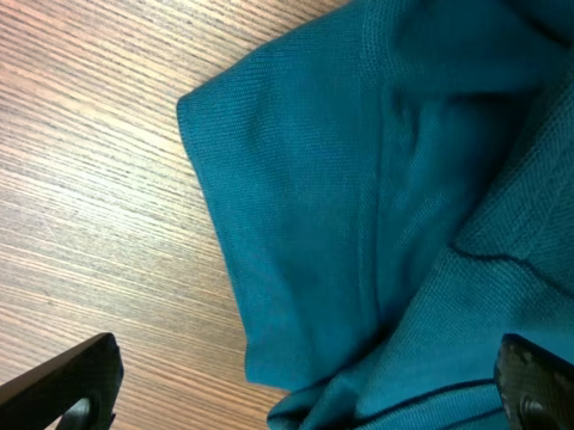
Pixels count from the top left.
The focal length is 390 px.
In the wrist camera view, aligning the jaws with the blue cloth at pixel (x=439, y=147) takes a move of five centimetres right and three centimetres up.
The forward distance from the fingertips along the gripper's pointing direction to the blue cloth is seven centimetres.
